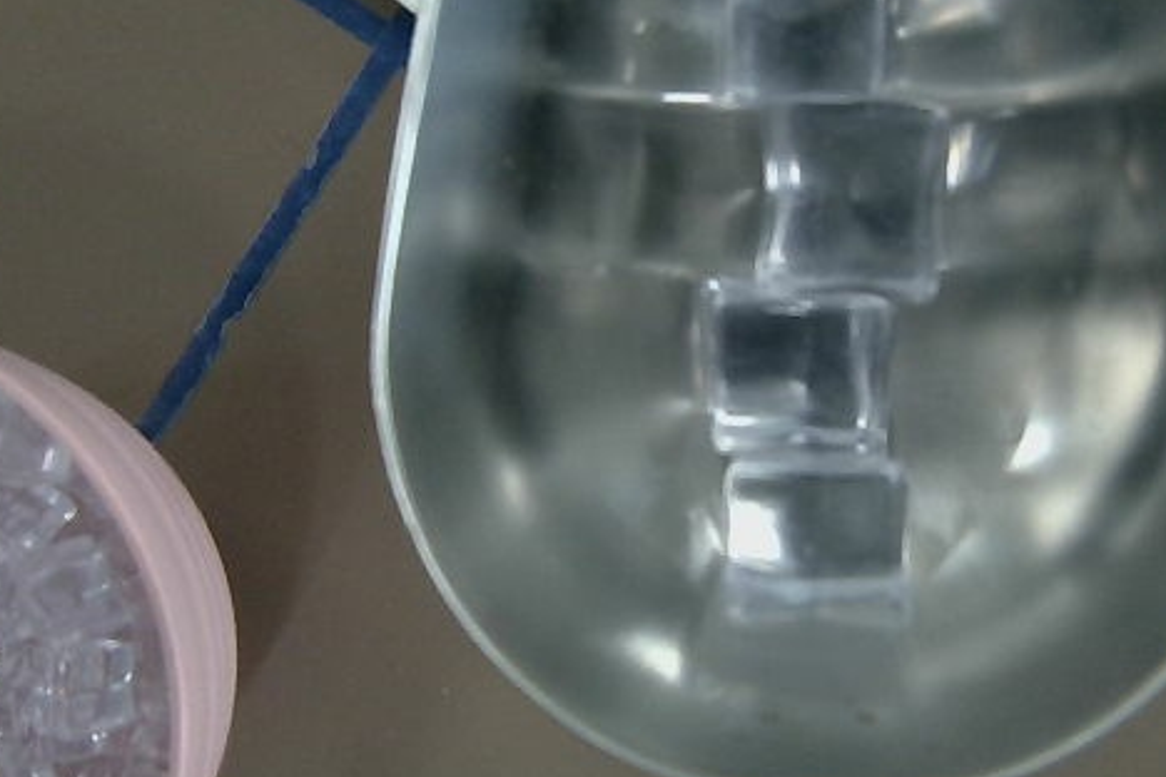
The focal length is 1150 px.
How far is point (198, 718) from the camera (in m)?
0.28
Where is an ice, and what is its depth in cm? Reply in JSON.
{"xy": [796, 362], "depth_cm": 11.8}
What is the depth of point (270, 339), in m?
0.37
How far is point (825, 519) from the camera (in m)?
0.12
